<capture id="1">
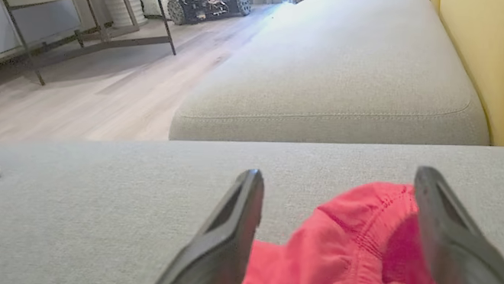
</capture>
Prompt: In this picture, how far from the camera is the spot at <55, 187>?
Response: ~453 mm

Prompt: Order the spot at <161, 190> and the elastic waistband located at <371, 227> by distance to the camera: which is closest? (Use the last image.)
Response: the elastic waistband located at <371, 227>

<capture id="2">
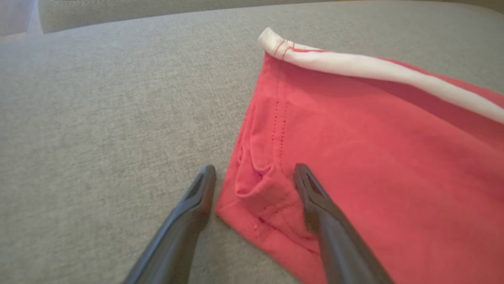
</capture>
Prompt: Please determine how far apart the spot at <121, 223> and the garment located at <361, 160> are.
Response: ~117 mm

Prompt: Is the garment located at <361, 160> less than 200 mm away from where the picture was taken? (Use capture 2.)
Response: yep

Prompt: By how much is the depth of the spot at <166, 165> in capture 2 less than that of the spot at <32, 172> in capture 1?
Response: 407 mm

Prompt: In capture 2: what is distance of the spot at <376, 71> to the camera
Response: ~117 mm

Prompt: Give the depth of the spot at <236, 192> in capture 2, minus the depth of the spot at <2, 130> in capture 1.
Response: -1669 mm

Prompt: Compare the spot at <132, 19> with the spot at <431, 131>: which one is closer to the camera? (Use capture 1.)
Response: the spot at <431, 131>

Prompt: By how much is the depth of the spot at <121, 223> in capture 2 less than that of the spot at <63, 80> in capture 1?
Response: 2222 mm

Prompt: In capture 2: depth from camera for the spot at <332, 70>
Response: ~121 mm

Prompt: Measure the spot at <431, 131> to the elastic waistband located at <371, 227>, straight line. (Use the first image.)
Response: ~424 mm

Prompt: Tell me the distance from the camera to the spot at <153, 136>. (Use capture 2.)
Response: ~111 mm

